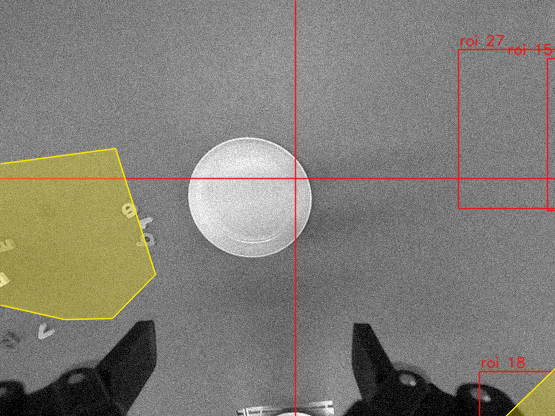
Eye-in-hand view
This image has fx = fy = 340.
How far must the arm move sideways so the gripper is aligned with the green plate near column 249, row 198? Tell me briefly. That's 3.4 cm to the left.
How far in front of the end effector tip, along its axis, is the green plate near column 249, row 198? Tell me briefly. Still 40.2 cm.
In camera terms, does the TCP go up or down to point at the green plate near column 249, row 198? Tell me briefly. Nudge it up.
